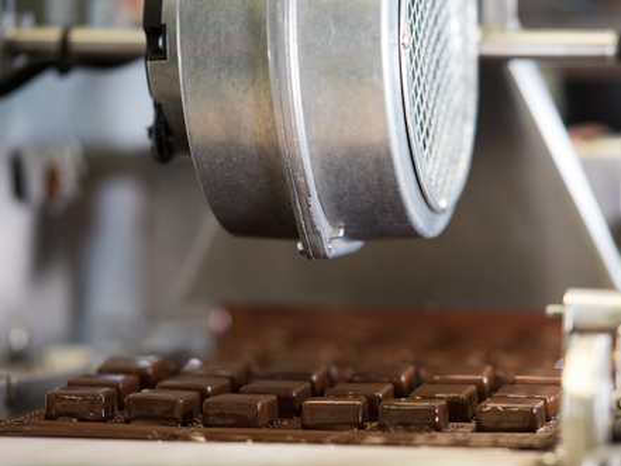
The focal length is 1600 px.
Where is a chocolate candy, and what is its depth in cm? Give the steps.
Location: (283, 394)
Opposite edges: (242, 386), (311, 396)
Size in the image = √((311 − 242)² + (396 − 386)²) = 70 px
Real size ≈ 2.7 cm
Distance from the camera = focal length × real size ÷ size in the image = 1600 × 2.7 ÷ 70 = 61.7 cm
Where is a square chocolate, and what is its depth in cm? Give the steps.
Location: (162, 407)
Opposite edges: (126, 408), (199, 406)
Size in the image = √((199 − 126)² + (408 − 406)²) = 73 px
Real size ≈ 2.8 cm
Distance from the camera = focal length × real size ÷ size in the image = 1600 × 2.8 ÷ 73 = 61.4 cm
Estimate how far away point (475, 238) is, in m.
0.784
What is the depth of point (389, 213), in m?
0.612
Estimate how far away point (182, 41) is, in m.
0.584
